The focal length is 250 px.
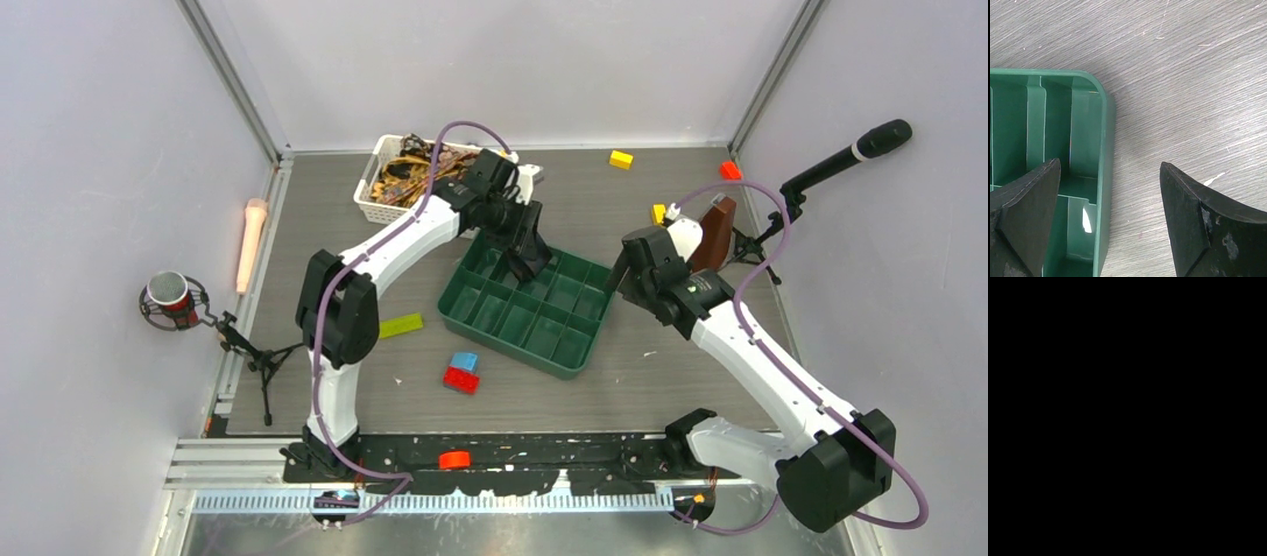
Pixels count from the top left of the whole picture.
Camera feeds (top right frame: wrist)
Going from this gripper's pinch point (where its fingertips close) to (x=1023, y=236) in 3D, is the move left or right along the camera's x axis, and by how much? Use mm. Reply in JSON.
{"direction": "left", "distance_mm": 26}

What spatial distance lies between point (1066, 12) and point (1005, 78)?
11.3 centimetres

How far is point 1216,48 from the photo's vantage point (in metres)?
0.27

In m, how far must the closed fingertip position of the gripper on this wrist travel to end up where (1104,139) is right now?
0.07

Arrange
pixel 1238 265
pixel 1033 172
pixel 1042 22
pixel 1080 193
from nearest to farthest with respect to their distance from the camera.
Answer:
pixel 1238 265
pixel 1033 172
pixel 1080 193
pixel 1042 22

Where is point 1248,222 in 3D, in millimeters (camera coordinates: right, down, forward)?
(28, 19, 59)

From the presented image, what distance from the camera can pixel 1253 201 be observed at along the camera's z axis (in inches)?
11.05

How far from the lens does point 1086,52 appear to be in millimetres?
291

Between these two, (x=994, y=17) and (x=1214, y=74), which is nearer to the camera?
(x=1214, y=74)

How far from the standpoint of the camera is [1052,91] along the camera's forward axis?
246 mm

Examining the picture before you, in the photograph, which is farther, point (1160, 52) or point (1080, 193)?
point (1160, 52)

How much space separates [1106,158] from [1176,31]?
15.9cm

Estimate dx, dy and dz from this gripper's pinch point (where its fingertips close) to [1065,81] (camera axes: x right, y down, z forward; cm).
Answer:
(-5.0, -7.4, 9.6)

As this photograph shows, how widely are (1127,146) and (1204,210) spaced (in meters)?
0.22

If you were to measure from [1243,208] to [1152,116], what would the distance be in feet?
0.69

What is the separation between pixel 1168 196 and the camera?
0.419 ft

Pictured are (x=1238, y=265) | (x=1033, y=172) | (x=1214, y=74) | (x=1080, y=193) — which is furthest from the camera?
(x=1214, y=74)

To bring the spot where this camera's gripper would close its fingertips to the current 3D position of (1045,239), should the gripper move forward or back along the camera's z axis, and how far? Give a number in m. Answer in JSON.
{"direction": "back", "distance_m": 0.029}

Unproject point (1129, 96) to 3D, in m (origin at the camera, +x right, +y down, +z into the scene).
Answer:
(0.001, -0.049, 0.289)

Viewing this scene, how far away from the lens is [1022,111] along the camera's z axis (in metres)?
0.30

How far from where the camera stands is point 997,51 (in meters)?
0.31

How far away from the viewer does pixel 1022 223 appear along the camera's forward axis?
88 mm

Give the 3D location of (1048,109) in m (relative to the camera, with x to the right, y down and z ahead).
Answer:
(-0.080, -0.029, 0.244)

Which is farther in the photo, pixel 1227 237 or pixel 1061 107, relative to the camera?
pixel 1061 107

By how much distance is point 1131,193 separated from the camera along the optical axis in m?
0.30

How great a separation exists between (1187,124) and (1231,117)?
4.6cm

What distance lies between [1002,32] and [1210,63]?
254 millimetres
